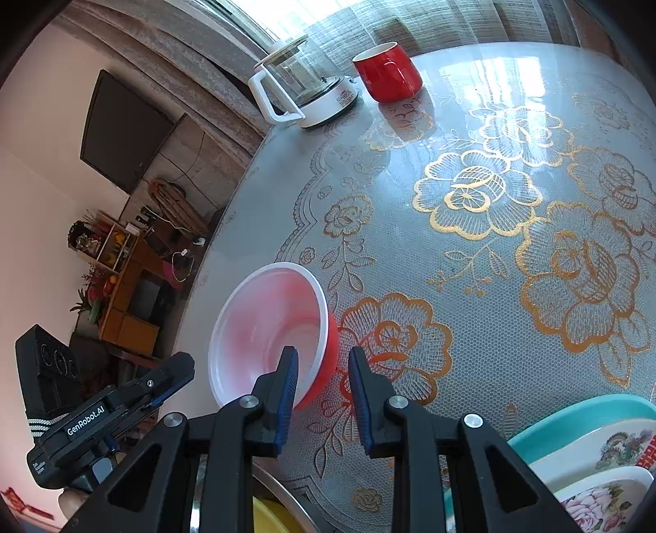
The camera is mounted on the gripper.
Between the red mug @ (388, 78) and the surface at (294, 492), the one that comes first in depth is the surface at (294, 492).
Of the surface at (527, 347) and the surface at (138, 364), the lower depth value goes to the surface at (527, 347).
Seen from the camera, the surface at (122, 219) lies at a depth of 1985 mm.
From where the picture was taken, the surface at (441, 95) is about 250 mm away.
The range from the camera to the surface at (133, 312) is 2187 mm.
